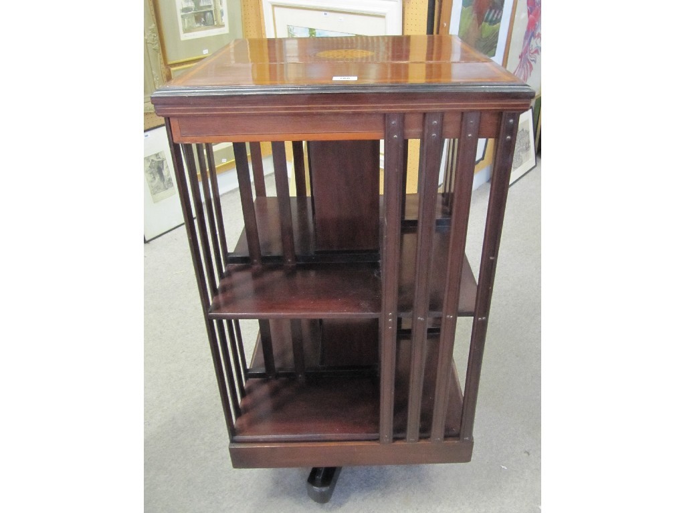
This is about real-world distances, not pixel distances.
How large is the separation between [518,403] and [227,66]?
1.34 meters

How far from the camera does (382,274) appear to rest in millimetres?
997

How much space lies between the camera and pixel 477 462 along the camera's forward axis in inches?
57.1

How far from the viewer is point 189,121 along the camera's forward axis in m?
0.86

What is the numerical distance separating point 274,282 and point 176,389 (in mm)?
807

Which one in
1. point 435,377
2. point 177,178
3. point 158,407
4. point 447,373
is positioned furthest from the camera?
point 158,407

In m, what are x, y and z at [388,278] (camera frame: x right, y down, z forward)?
(0.09, 0.04, 0.98)

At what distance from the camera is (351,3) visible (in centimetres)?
228

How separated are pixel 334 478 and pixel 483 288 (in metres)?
0.70

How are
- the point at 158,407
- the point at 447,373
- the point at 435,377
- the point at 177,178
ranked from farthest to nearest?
the point at 158,407 → the point at 435,377 → the point at 447,373 → the point at 177,178

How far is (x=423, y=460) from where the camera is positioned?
48.2 inches

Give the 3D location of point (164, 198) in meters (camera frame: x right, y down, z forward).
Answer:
(-0.93, -0.31, 2.59)

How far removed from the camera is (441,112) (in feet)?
2.78

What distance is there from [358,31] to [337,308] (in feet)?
5.80

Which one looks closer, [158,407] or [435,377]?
[435,377]

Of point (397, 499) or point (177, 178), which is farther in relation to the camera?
point (397, 499)

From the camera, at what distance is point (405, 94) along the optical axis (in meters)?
0.83

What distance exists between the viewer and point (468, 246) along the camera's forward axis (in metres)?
2.41

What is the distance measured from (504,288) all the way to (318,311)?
136cm

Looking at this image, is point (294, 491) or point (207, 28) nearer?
point (294, 491)

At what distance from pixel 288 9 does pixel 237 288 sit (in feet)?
6.42

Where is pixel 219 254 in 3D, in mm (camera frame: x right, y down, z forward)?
(-299, -4, 1206)

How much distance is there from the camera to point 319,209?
1227mm
